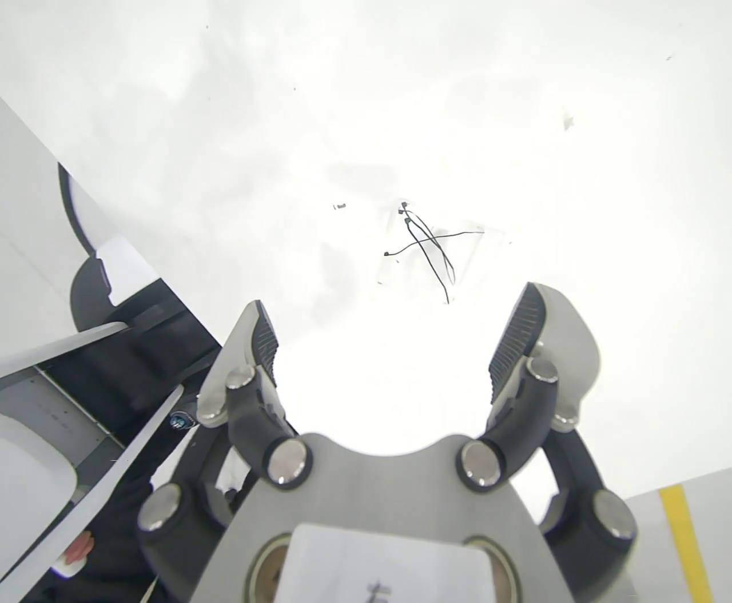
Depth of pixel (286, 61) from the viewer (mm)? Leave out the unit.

212

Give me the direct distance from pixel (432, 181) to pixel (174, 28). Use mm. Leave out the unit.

247

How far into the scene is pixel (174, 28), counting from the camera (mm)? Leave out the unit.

208

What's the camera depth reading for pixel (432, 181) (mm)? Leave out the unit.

236

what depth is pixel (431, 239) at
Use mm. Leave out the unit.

252

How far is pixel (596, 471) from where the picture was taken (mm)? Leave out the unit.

70

